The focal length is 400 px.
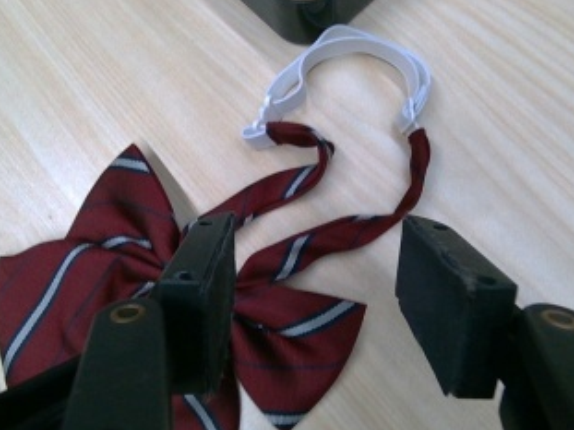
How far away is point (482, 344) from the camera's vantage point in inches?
2.85

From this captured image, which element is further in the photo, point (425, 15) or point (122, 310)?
point (425, 15)

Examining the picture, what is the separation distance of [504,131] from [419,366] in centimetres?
10.4

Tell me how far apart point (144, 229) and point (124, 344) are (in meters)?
0.11

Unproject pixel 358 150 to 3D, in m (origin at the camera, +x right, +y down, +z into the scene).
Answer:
(0.031, -0.028, 0.175)

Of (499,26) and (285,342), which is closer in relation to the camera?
(285,342)

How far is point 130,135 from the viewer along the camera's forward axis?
0.604 feet

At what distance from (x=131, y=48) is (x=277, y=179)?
99mm

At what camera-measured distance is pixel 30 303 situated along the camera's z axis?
0.535 feet

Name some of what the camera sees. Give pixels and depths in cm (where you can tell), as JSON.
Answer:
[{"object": "striped red bow tie", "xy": [82, 277]}, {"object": "white elastic strap", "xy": [349, 48], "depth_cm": 18.0}]

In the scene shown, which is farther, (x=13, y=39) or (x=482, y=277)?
(x=13, y=39)

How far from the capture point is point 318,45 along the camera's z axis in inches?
6.93

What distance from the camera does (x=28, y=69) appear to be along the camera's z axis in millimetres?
194

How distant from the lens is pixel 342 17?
0.579ft

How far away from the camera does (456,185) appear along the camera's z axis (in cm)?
16.9

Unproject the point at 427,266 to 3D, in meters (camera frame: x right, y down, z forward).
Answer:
(0.030, 0.011, 0.087)

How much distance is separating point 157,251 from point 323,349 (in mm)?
75

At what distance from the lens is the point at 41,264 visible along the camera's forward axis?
6.54 inches
